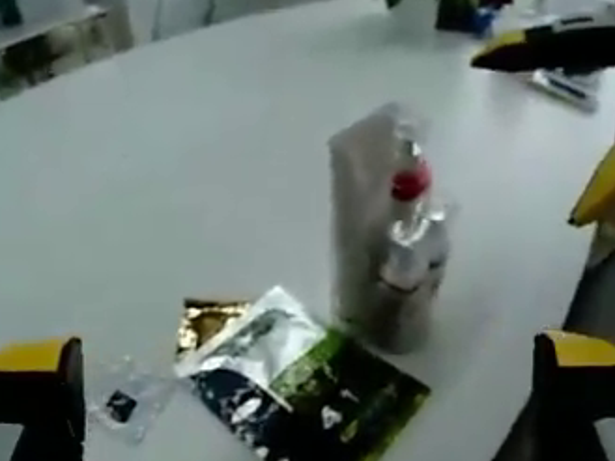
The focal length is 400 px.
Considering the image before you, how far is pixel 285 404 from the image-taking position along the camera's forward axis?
26.9cm

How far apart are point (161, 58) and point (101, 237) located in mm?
673

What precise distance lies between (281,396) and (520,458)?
0.185 meters

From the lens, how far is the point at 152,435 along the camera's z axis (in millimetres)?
248

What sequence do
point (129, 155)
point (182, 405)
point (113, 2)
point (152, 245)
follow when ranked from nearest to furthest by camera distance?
point (182, 405) → point (152, 245) → point (129, 155) → point (113, 2)

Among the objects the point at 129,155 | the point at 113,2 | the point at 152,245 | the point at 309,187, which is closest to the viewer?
the point at 152,245

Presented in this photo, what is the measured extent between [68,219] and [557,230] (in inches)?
22.95

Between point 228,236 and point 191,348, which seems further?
point 228,236

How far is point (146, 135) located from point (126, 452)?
1.587ft

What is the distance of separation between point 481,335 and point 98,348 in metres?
0.326

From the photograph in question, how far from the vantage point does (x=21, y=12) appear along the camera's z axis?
186.7 cm

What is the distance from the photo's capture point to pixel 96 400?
265 mm

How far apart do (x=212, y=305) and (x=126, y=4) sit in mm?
2557

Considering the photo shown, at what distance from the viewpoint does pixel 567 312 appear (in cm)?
31.0

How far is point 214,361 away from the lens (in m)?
0.298

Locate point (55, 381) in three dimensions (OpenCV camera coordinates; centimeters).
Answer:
(-5.7, 3.7, 7.3)

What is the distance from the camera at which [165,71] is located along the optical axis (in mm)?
807

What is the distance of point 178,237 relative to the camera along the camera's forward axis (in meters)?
0.407

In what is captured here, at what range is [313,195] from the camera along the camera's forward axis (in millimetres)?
456

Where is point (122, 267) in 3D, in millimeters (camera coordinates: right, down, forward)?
(-188, 43, 374)

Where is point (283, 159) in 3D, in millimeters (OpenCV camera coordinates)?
(-32, -93, 514)

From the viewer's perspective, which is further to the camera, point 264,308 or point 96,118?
point 96,118

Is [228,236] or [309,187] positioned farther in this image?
[309,187]
